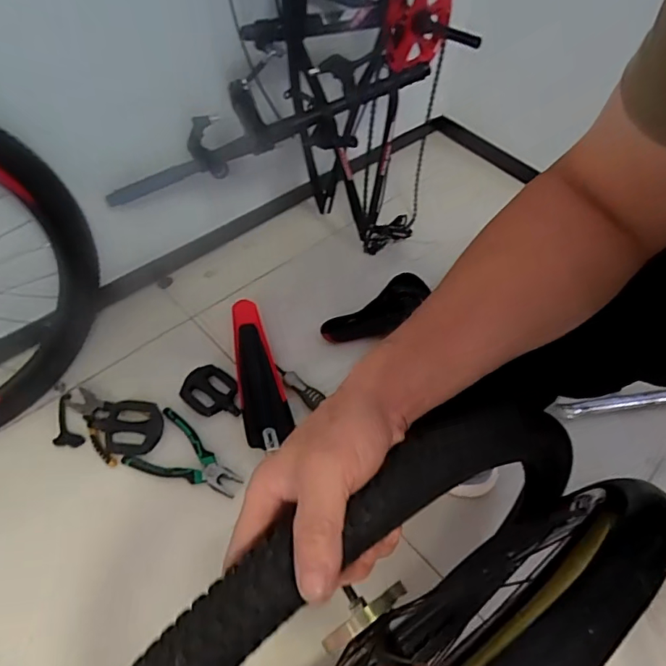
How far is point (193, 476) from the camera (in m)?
0.800
